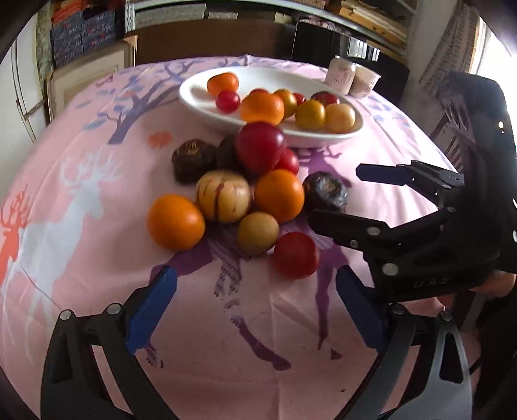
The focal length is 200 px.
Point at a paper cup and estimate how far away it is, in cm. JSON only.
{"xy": [365, 79], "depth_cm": 33.8}
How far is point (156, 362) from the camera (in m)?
0.081
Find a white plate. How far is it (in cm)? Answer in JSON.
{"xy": [194, 95], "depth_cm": 22.9}
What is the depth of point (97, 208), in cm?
13.2
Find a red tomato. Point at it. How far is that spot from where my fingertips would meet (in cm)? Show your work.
Where the fingertips would meet: at (255, 264), depth ~ 13.1 cm
Red tomato: at (295, 254), depth ~ 11.5 cm
Ahead = object depth - fingertip depth = 11.5 - 13.1 = -1.6 cm
Right of the fingertips ~ 2.4 cm
Down from the fingertips ~ -1.0 cm
Distance = sqrt(ahead**2 + right**2 + down**2) = sqrt((-1.6)**2 + 2.4**2 + (-1.0)**2) = 3.1 cm
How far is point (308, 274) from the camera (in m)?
0.116
